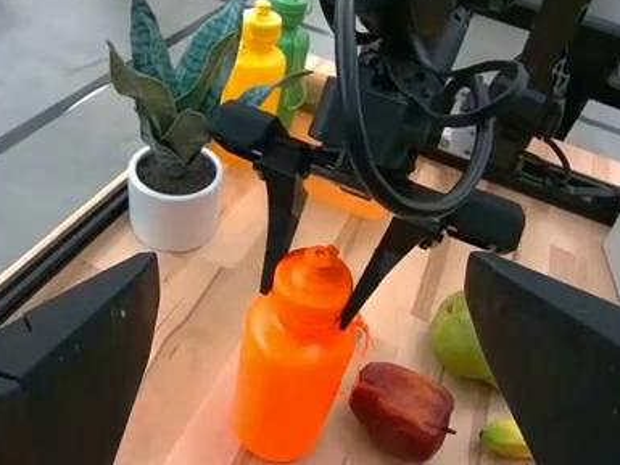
**Question:** Is the cap at [313, 277] less than 240 mm from the gripper's fingertips? Return a boolean.
**Answer:** true

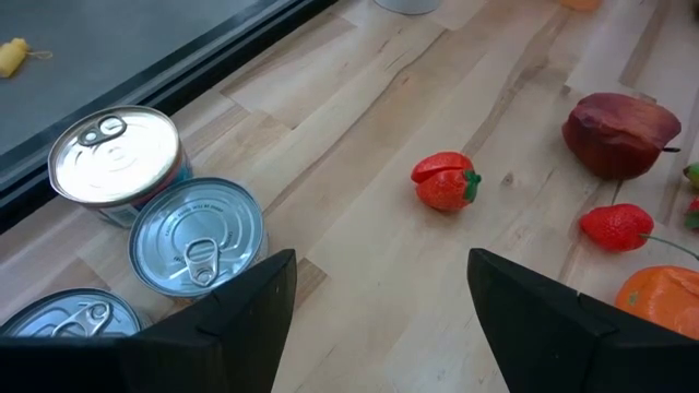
**Question:** Is the dark red fruit at [620, 130] less than 150 mm from the gripper's fingertips? Return a boolean.
**Answer:** false

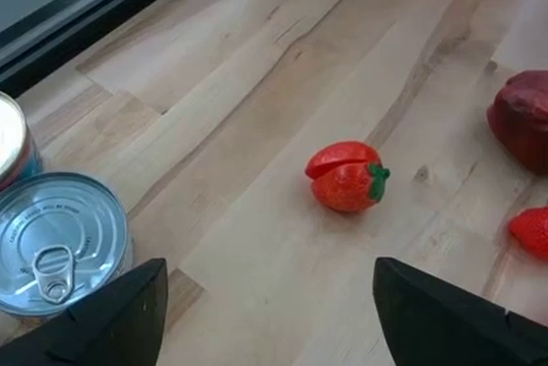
**Question:** Is the tin cans at [49, 240] less than 380 mm from the gripper's fingertips? Return a boolean.
**Answer:** true

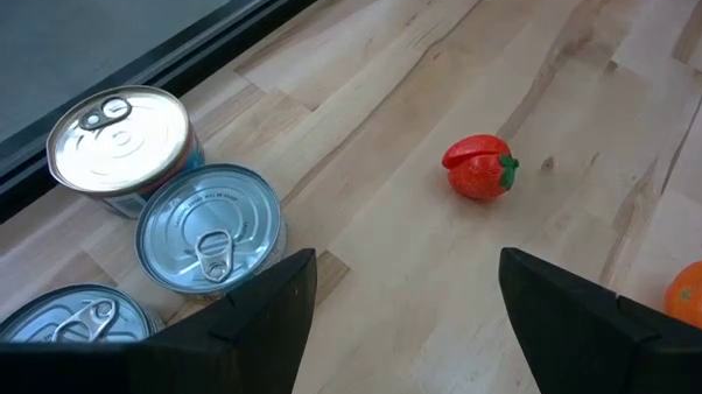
**Question:** Is the strawberry at [479, 169] less than 100 mm from the gripper's fingertips? Return a boolean.
**Answer:** false

